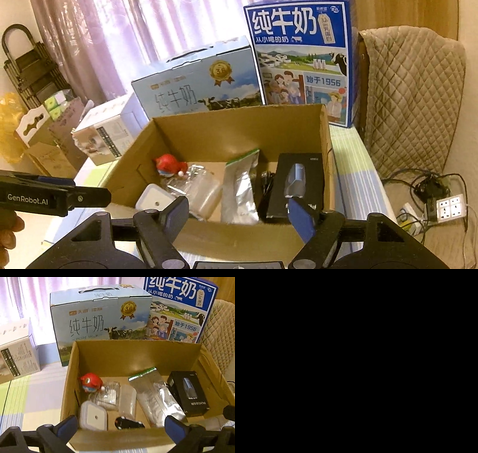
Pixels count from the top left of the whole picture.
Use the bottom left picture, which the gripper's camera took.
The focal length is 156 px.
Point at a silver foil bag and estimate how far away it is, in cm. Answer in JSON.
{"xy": [156, 397], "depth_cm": 35.2}
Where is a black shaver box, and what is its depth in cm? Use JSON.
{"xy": [189, 393], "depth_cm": 36.4}
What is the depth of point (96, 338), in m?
0.421
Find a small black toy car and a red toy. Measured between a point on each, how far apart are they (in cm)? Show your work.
Small black toy car: at (129, 423), depth ≈ 32.5 cm
Red toy: at (91, 383), depth ≈ 33.5 cm
Offset across the image ≈ 11.9 cm
Depth offset = 33.5 - 32.5 = 1.0 cm
Straight-line distance = √(offset across the image² + depth offset²) = √(11.9² + 1.0²) = 11.9 cm
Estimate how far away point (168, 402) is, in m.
0.334
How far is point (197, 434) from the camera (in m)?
0.082
